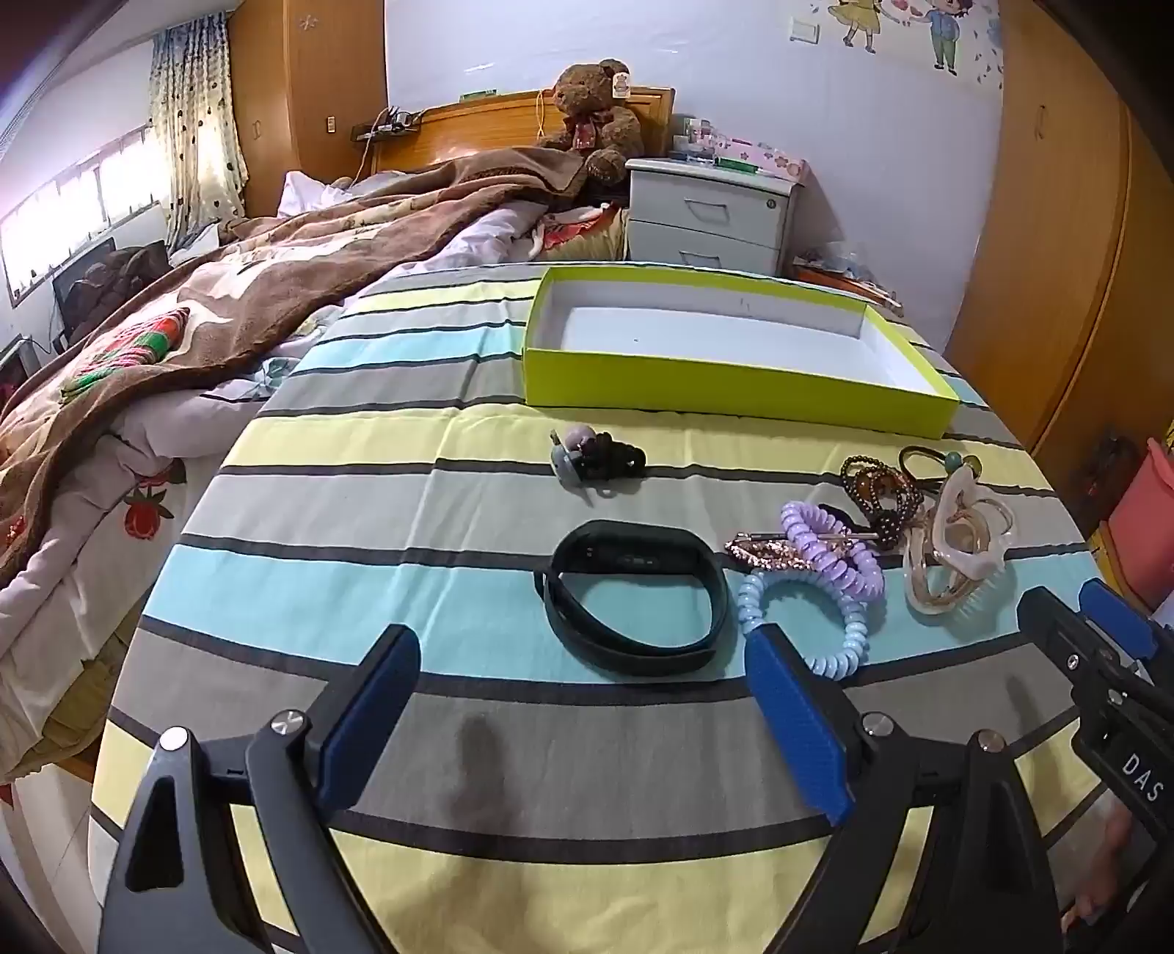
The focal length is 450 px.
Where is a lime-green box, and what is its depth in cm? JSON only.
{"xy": [734, 381], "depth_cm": 21.6}
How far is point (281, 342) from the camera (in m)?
0.45
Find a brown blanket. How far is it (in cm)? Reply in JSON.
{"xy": [221, 308], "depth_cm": 58.2}
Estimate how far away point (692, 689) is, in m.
0.13
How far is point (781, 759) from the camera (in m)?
0.12
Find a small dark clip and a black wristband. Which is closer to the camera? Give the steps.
Small dark clip: pixel (595, 455), depth ≈ 19.3 cm
Black wristband: pixel (639, 609), depth ≈ 15.6 cm
Depths: 15.6 < 19.3
Answer: black wristband
